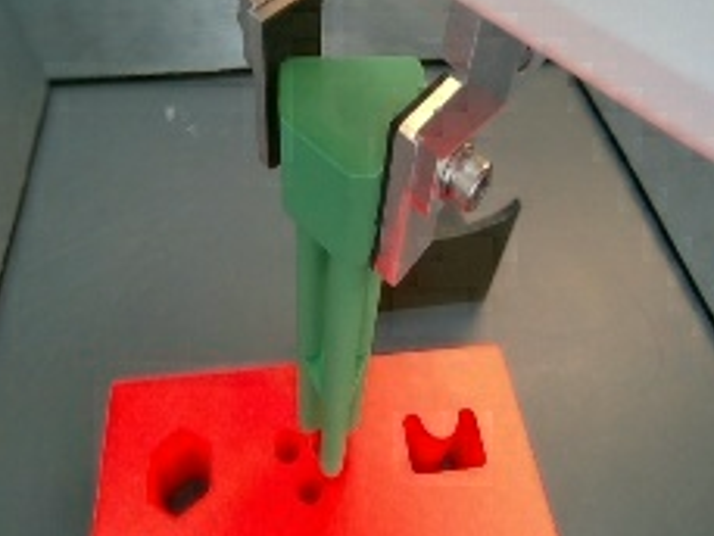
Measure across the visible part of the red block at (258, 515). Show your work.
Actual size ≈ 22.8 cm
Edges: (98, 515), (550, 515)
Size in the image = 550 - 98 = 452 px
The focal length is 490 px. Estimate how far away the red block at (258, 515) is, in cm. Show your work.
Depth = focal length × actual size / size in the image = 490 × 22.8 / 452 = 24.7 cm
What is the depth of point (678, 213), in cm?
40.4
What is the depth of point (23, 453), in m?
0.30
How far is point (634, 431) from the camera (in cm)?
32.5
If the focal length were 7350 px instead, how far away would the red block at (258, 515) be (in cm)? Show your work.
Depth = focal length × actual size / size in the image = 7350 × 22.8 / 452 = 370.8 cm
